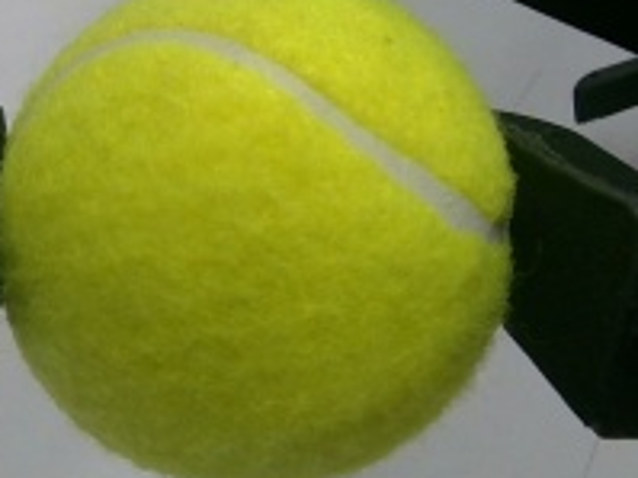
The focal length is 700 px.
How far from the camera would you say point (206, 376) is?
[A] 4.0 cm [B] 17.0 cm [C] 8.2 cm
C
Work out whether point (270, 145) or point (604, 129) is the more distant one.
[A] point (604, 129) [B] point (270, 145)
A
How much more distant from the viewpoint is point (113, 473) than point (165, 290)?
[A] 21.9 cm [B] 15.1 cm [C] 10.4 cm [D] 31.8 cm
B
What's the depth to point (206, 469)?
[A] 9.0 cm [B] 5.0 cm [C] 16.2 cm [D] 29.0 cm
A
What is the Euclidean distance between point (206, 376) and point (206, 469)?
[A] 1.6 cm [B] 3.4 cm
A
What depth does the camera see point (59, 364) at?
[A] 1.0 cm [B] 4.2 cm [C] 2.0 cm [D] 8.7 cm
D
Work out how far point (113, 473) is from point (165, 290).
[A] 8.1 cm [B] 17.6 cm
B
